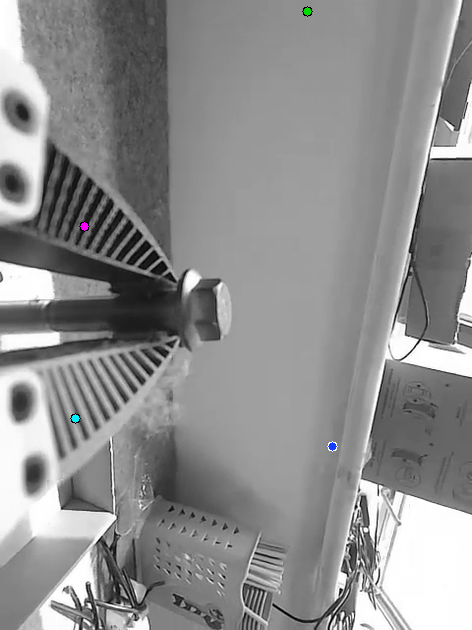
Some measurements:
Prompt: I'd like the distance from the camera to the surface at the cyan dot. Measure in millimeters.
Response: 88 millimetres

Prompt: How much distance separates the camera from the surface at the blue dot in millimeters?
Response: 539 millimetres

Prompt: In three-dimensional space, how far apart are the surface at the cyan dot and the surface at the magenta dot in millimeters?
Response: 40 millimetres

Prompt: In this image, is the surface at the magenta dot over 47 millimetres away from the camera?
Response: Yep

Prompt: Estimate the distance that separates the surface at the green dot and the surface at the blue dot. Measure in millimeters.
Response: 454 millimetres

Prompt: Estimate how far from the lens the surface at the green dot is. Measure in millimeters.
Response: 389 millimetres

